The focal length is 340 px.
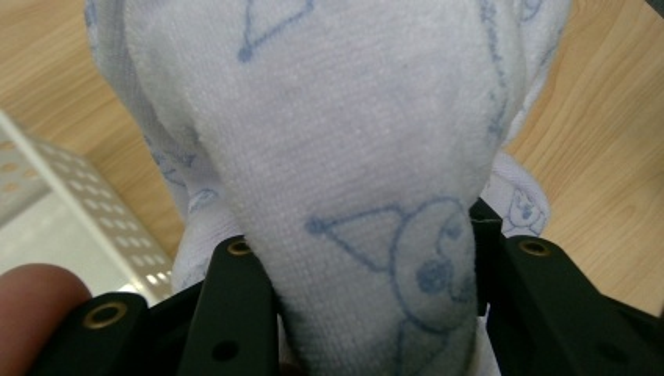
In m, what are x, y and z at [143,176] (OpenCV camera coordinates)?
(-0.142, -0.009, 0.255)

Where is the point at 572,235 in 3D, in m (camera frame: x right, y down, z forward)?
(0.192, 0.038, 0.269)

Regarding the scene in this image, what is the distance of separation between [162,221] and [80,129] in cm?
9.6

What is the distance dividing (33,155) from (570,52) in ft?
1.304

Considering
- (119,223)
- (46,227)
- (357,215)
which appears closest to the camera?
(357,215)

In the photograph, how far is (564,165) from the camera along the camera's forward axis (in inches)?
10.96

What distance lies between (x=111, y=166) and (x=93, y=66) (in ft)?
0.272

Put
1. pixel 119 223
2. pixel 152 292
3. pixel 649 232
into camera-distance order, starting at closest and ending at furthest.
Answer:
pixel 152 292 < pixel 119 223 < pixel 649 232

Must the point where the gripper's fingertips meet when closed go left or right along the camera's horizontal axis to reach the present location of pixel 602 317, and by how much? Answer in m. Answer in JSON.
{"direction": "right", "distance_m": 0.034}

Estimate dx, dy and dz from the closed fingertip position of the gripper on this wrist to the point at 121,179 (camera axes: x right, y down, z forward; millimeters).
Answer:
(-168, -14, 140)

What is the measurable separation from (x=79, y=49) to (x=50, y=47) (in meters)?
0.021

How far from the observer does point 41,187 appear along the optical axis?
24.5 centimetres

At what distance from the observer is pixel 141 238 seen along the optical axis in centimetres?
22.6

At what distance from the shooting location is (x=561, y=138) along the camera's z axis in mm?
282

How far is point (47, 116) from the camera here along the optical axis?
0.842 ft

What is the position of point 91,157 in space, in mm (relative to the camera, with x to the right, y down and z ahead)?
(-181, -23, 254)

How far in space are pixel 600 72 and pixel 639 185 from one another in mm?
102

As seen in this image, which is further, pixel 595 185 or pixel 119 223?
pixel 595 185

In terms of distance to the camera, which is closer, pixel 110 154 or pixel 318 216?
pixel 318 216

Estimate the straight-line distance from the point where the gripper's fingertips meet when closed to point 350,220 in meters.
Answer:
0.060

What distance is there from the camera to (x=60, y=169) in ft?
0.642

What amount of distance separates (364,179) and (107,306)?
0.054 metres

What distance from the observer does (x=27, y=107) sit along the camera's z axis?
256mm

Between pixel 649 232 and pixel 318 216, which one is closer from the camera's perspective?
pixel 318 216

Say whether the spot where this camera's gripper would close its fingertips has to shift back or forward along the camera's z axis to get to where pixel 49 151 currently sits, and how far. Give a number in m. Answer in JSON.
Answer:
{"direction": "forward", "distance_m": 0.089}

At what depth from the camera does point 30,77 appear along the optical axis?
0.260 m

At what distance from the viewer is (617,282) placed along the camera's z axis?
26.6 centimetres
